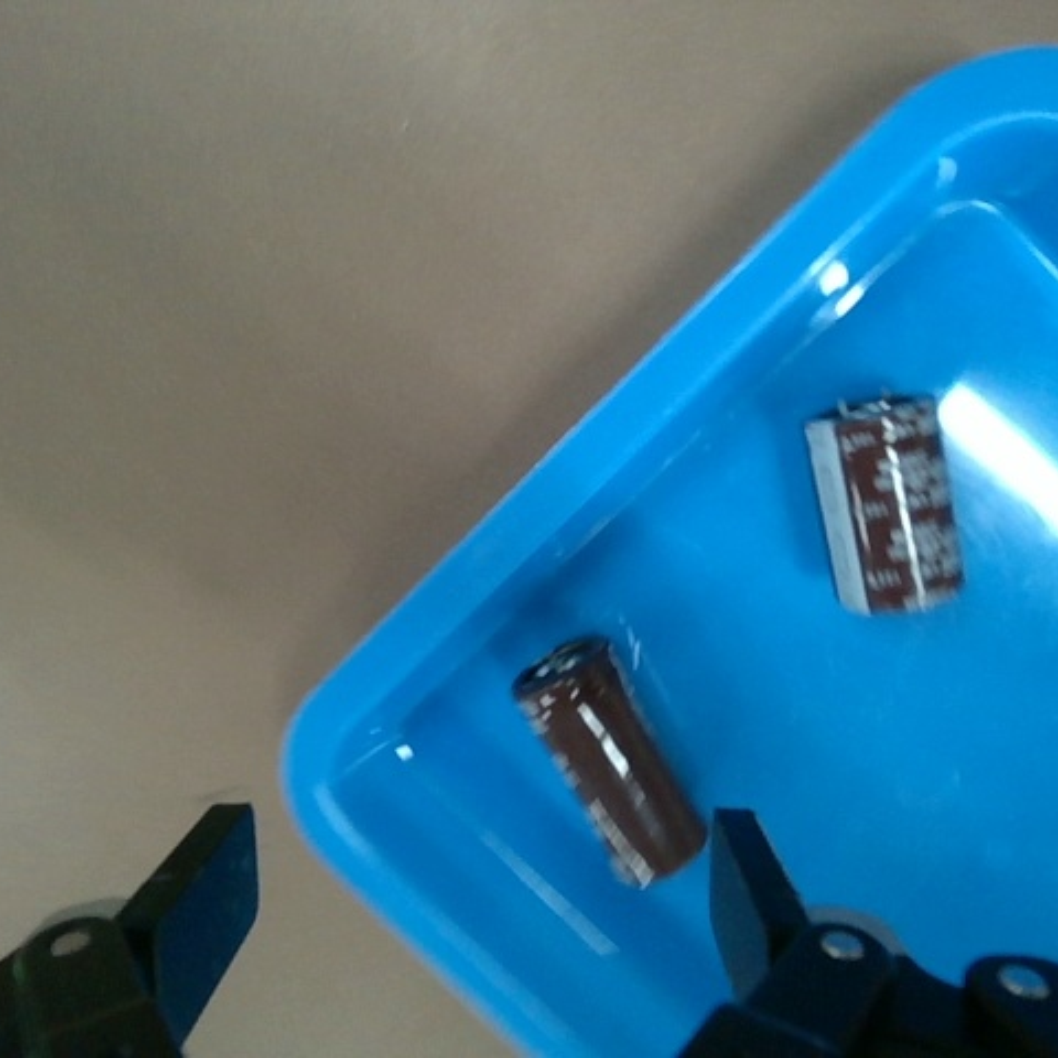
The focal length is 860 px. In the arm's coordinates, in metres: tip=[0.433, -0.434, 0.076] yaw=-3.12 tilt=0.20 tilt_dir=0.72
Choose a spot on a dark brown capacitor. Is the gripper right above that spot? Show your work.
Dark brown capacitor: pixel (576, 699)
Where the gripper would land: (529, 735)
Offset right in the picture: about 0.012 m
Offset up in the picture: about 0.011 m
Picture right, in the arm's axes = (cos(yaw), sin(yaw)) = (cos(-3.12), sin(-3.12)) = (-1.000, -0.022)
Picture up, in the arm's axes = (-sin(yaw), cos(yaw)) = (0.022, -1.000)
Move = offset right * picture right + offset up * picture up = 0.012 * (-1.000, -0.022) + 0.011 * (0.022, -1.000) = (-0.012, -0.011) m
New position = tip + move = (0.433, -0.434) + (-0.012, -0.011) = (0.421, -0.445) m
Length of the move = sqrt((-0.012)^2 + (-0.011)^2) = 0.016 m
Lined up (within 0.02 m)? 0.016 < 0.02, so yes
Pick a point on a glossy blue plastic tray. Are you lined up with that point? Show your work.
Glossy blue plastic tray: pixel (997, 772)
Where the gripper would land: (529, 735)
Offset right in the picture: about 0.122 m
Offset up in the picture: about -0.018 m
Picture right, in the arm's axes = (cos(yaw), sin(yaw)) = (cos(-3.12), sin(-3.12)) = (-1.000, -0.022)
Picture up, in the arm's axes = (-sin(yaw), cos(yaw)) = (0.022, -1.000)
Move = offset right * picture right + offset up * picture up = 0.122 * (-1.000, -0.022) + (-0.018) * (0.022, -1.000) = (-0.122, 0.015) m
New position = tip + move = (0.433, -0.434) + (-0.122, 0.015) = (0.311, -0.419) m
Length of the move = sqrt((-0.122)^2 + 0.015^2) = 0.123 m
Lined up (within 0.02 m)? 0.123 >= 0.02, so no
